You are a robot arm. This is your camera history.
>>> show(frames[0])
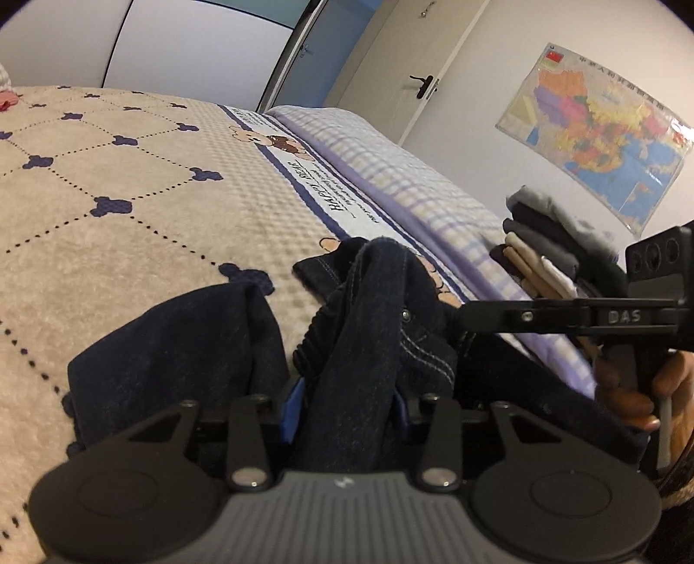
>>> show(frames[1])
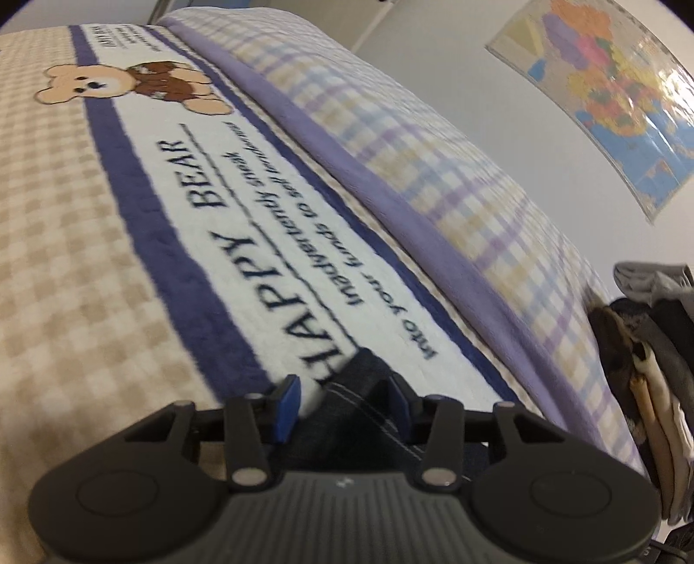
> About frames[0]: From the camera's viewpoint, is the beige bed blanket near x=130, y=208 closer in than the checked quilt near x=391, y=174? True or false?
true
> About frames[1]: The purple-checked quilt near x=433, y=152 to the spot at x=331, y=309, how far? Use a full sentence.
distance from the purple-checked quilt near x=433, y=152 to the spot at x=331, y=309 is roughly 9.4 inches
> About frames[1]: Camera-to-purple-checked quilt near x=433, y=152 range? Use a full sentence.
Along the camera's viewing axis, the purple-checked quilt near x=433, y=152 is 12.7 inches out.
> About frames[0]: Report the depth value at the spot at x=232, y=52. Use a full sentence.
The spot at x=232, y=52 appears at a camera distance of 44.5 inches.
